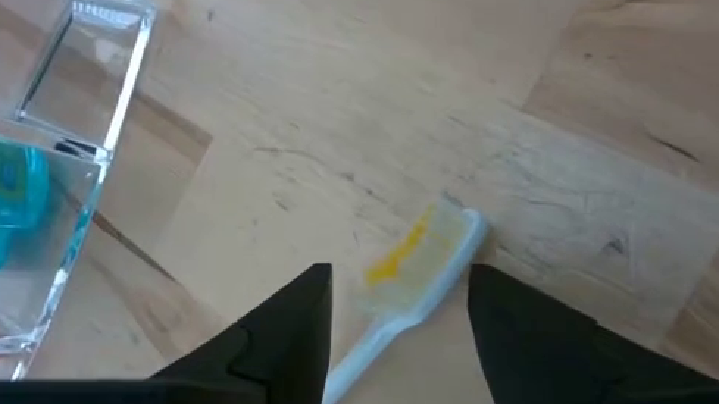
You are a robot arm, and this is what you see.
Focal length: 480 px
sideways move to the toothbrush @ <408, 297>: 2 mm to the right.
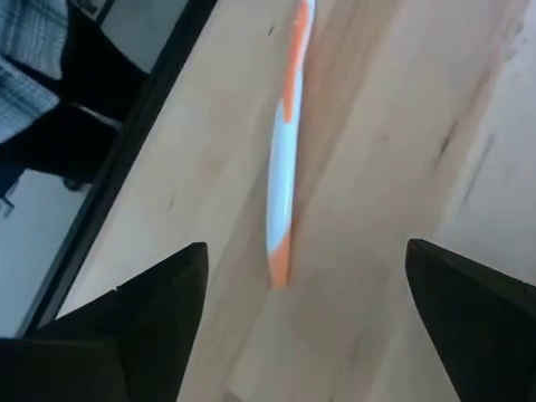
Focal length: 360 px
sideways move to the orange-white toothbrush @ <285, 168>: 9 mm to the left.
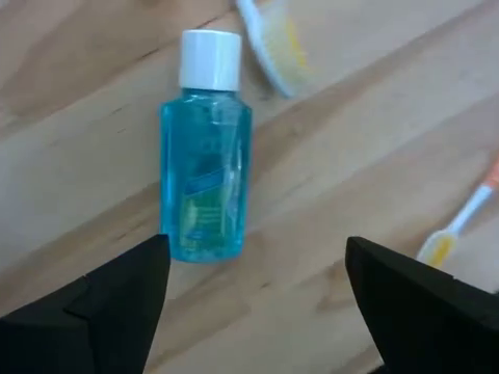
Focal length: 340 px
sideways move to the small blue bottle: 20 mm to the left.
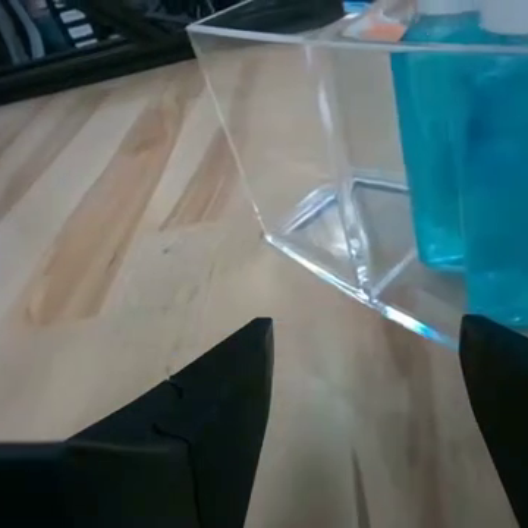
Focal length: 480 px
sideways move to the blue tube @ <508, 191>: 30 mm to the right.
